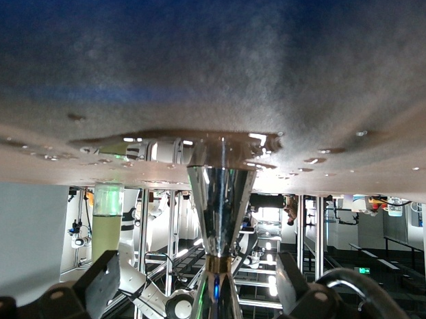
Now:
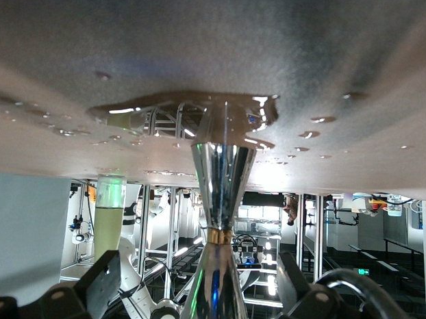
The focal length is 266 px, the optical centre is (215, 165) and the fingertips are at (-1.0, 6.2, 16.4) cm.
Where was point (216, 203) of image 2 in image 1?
[215, 230]
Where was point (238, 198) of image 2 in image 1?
[238, 223]
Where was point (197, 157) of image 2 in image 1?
[193, 179]
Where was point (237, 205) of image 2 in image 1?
[236, 230]
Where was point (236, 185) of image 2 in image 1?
[236, 209]
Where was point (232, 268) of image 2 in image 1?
[231, 294]
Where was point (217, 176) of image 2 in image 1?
[215, 201]
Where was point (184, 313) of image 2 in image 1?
out of view
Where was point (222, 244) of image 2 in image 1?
[222, 271]
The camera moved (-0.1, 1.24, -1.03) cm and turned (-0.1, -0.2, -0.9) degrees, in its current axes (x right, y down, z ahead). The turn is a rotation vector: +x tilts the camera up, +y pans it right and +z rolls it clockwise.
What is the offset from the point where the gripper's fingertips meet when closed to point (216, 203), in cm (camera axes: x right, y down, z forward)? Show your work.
In image 1: (215, 230)
Lens distortion: small
Without the rotation = (215, 230) rotated by (0.1, 0.2, 0.9) degrees = (215, 230)
Parallax in y = 230 − 203 = 27 px
Pixels from centre = 230 − 165 = 65 px
Depth = (focal length × move down − pixels from centre × move ahead) ÷ parallax = (266 × 1.24 − 65 × (-1.03)) ÷ 27 = (329.84 − (-66.95)) ÷ 27 = 396.79 ÷ 27 = 14.7 cm
Right of the camera = (x − centre x) × depth ÷ focal length = (216 − 215) × 14.7 ÷ 266 = 0.1 cm
Down from the camera = (y − centre y) × depth ÷ focal length = (203 − 165) × 14.7 ÷ 266 = 2.1 cm
From the fingertips = (right, down, depth) − fingertips = (0.1, 2.1, 14.7) − (-1.0, 6.2, 16.4) = (1.1, -4.1, -1.7) cm
Would closing now pinch that exact spot? no
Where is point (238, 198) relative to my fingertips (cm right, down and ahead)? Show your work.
In image 1: (238, 223)
Lens distortion: small
Without the rotation = (238, 223) rotated by (0.1, 0.2, 0.9) degrees = (238, 223)
Parallax in y = 223 − 198 = 25 px
Pixels from centre = 223 − 165 = 58 px
Depth = (focal length × move down − pixels from centre × move ahead) ÷ parallax = (266 × 1.24 − 58 × (-1.03)) ÷ 25 = (329.84 − (-59.74)) ÷ 25 = 389.58 ÷ 25 = 15.6 cm
Right of the camera = (x − centre x) × depth ÷ focal length = (238 − 215) × 15.6 ÷ 266 = 1.3 cm
Down from the camera = (y − centre y) × depth ÷ focal length = (198 − 165) × 15.6 ÷ 266 = 1.9 cm
From the fingertips = (right, down, depth) − fingertips = (1.3, 1.9, 15.6) − (-1.0, 6.2, 16.4) = (2.3, -4.3, -0.8) cm
Would closing now pinch that exact spot? no
